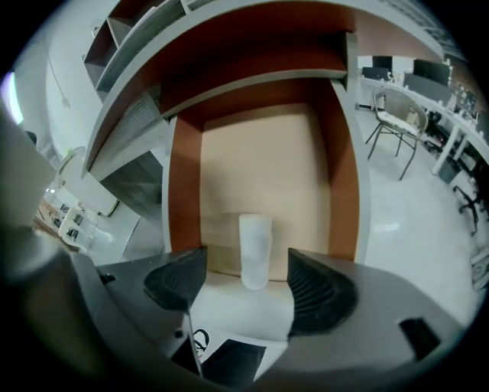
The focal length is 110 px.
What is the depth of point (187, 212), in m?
0.134
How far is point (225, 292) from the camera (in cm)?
10.5
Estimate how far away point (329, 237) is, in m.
0.109
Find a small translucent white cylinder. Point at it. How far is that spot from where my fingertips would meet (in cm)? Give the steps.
Where the fingertips would meet: at (238, 248), depth ≈ 10.7 cm
Small translucent white cylinder: at (254, 249), depth ≈ 9.8 cm
Ahead = object depth − fingertip depth = 9.8 − 10.7 = -0.9 cm
Right of the fingertips ≈ 1.5 cm
Down from the fingertips ≈ -0.4 cm
Distance = √(ahead² + right² + down²) = √((-0.9)² + 1.5² + (-0.4)²) = 1.8 cm
